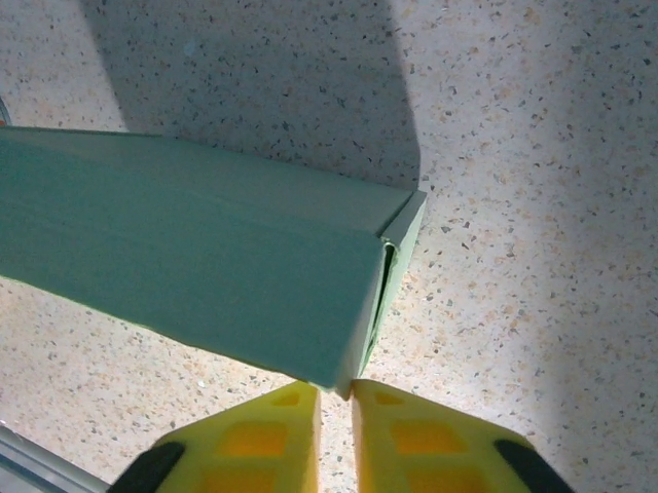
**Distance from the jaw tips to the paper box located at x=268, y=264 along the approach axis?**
2.0 centimetres

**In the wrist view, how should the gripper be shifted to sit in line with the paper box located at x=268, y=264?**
left 1.7 centimetres / up 2.5 centimetres

